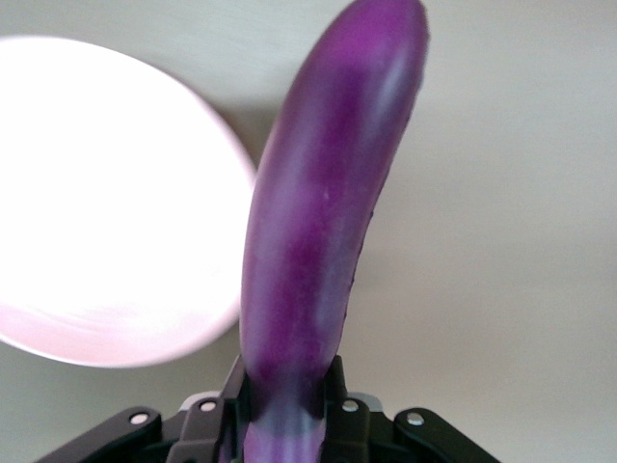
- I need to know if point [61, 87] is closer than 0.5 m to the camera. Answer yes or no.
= yes
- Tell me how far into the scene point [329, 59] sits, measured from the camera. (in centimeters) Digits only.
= 9.8
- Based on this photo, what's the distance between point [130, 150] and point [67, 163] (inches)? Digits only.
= 1.4
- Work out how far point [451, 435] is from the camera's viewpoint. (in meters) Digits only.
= 0.101
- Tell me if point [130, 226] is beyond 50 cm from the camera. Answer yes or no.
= no
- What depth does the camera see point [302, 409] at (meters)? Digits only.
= 0.135
